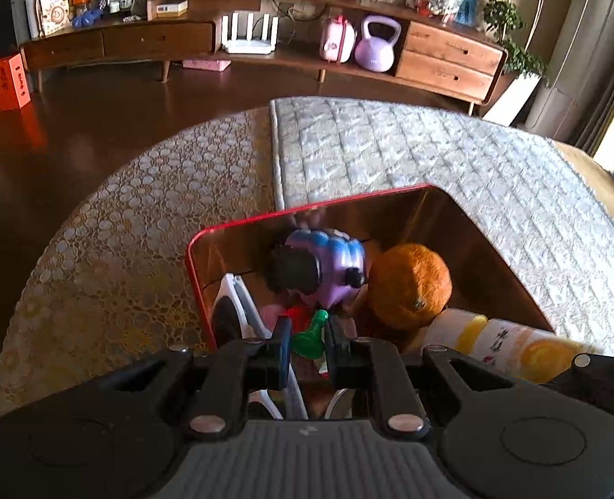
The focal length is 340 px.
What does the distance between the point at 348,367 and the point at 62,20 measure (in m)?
2.09

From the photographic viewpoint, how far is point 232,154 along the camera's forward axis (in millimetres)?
329

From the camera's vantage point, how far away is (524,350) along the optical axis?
13.1 centimetres

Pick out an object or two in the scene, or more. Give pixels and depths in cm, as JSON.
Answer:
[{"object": "red-rimmed box", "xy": [238, 226], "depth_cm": 18.2}, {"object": "patterned tablecloth", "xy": [130, 223], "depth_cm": 25.6}, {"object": "quilted grey mat", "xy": [446, 155], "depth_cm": 38.1}]

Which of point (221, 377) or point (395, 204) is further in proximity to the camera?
point (395, 204)

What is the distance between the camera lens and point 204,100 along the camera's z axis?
1.36 meters

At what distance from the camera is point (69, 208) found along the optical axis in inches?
35.29

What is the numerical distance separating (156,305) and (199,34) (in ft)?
4.83

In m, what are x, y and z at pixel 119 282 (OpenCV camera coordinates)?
(-0.137, 0.024, 0.220)

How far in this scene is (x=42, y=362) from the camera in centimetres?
16.9

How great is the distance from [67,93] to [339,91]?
145.8 centimetres

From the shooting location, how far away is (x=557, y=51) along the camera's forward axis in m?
1.22

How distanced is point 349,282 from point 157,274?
0.14 metres

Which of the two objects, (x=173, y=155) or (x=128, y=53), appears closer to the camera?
(x=173, y=155)

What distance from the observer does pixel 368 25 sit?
4.215ft

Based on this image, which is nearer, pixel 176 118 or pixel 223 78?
pixel 176 118

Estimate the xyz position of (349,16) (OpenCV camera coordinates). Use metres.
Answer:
(0.200, -1.084, 1.296)

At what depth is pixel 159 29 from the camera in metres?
1.18
